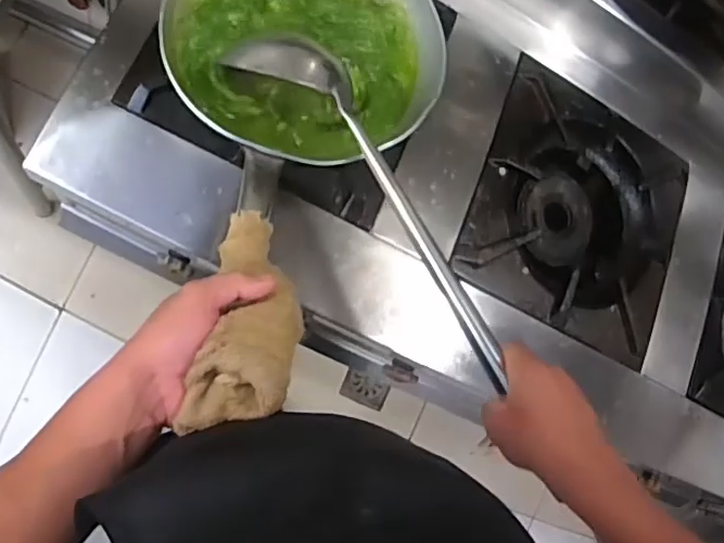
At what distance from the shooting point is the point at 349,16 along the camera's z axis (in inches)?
27.44

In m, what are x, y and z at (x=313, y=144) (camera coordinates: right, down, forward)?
(-0.049, -0.131, 0.680)

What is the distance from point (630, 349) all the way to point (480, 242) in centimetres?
25.4

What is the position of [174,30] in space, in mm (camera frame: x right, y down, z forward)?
(-183, -238, 613)

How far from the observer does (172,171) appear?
66.0 cm

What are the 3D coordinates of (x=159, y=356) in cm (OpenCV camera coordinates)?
(-13.6, 6.0, 43.8)

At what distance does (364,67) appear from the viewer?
68.5 centimetres

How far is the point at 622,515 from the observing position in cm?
45.6

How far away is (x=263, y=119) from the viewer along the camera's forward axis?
2.238ft

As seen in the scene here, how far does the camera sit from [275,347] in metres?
0.448

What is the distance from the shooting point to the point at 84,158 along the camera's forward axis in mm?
647

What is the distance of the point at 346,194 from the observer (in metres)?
0.709

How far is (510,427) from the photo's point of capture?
0.531 m
